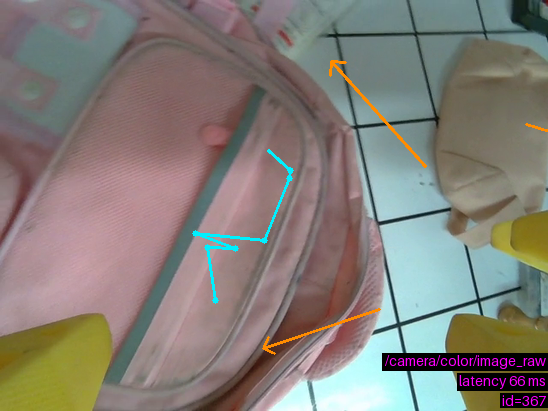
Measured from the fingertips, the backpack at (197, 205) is 5.6 inches away.
